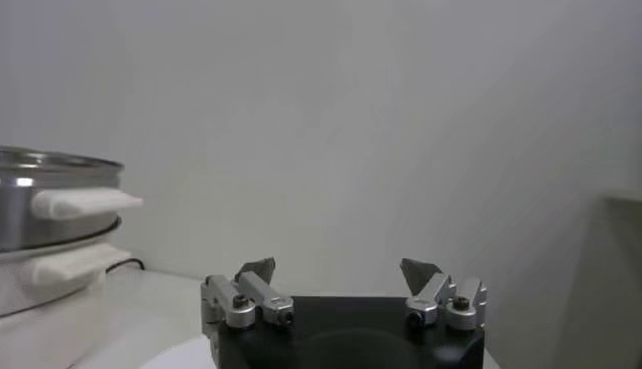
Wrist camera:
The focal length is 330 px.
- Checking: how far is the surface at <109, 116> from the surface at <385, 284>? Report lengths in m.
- 0.632 m
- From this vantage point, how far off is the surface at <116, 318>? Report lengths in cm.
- 47.1 cm
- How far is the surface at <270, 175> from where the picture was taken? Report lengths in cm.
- 63.5 cm
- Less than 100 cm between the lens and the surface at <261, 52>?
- yes
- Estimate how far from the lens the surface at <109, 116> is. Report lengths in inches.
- 25.9 in
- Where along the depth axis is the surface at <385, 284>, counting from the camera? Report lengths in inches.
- 24.7 in
